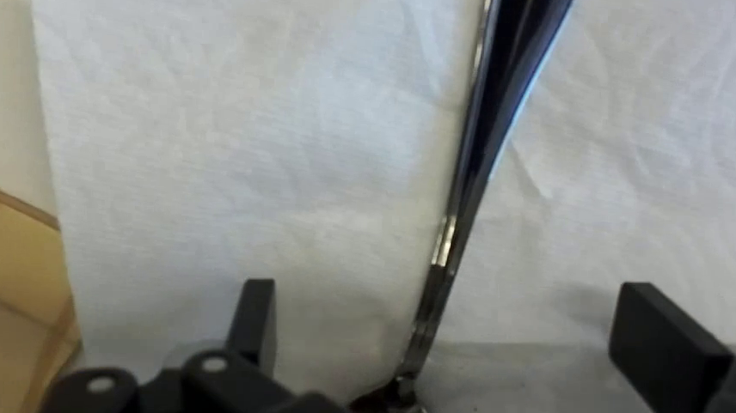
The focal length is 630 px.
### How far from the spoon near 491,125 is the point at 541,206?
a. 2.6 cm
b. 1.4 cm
a.

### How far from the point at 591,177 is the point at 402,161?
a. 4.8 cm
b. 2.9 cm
a.

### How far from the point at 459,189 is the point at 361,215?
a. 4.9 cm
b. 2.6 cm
b.

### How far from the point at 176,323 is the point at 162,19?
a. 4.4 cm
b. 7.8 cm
b.

